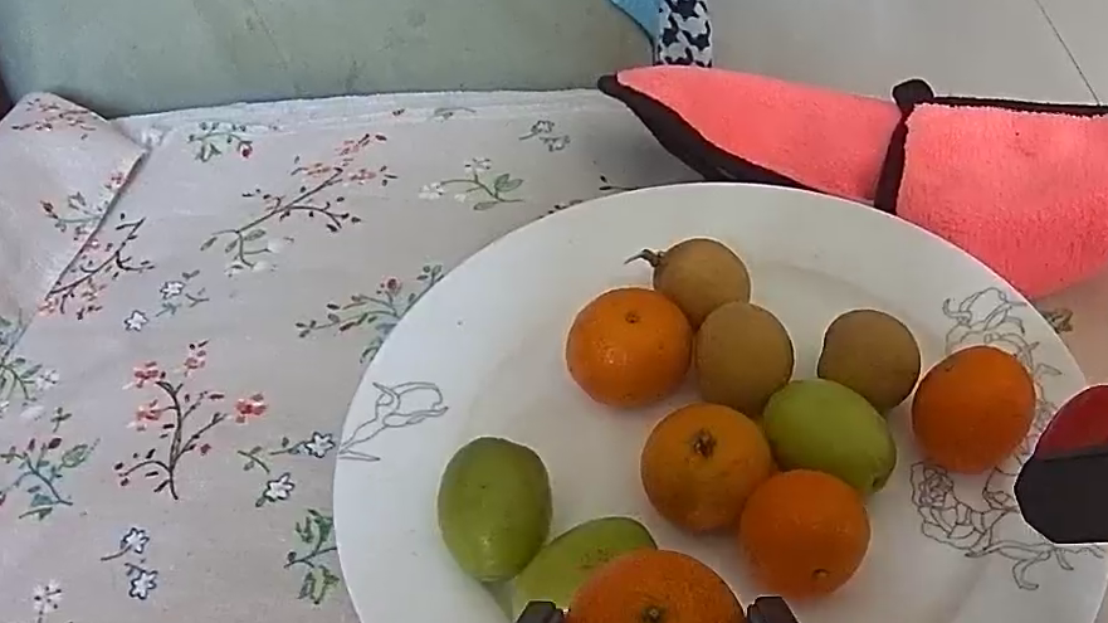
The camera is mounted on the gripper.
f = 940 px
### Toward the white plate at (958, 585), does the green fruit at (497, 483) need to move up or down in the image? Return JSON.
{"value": "down"}

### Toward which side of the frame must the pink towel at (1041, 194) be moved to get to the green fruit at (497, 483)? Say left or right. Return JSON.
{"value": "left"}

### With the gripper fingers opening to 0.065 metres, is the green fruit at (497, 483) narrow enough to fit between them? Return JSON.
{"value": true}

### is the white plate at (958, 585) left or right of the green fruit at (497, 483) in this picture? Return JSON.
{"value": "right"}

